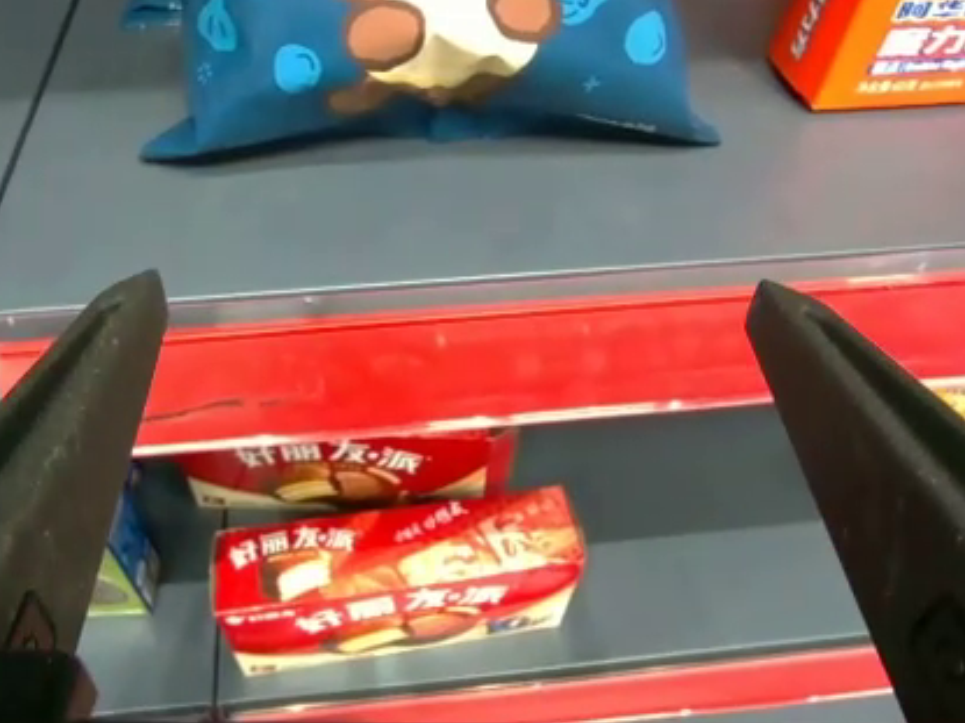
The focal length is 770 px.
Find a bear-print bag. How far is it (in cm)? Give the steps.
Location: (445, 22)
Endpoints: (183, 32), (676, 17)
Apparent span = √((676 - 183)² + (32 - 17)²) = 493 px
Real span ≈ 15.5 cm
Depth = focal length · real span / apparent span = 770 · 15.5 / 493 = 24.2 cm
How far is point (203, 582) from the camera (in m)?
0.58
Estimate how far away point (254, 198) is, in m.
0.25
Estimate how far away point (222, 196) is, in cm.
25.2
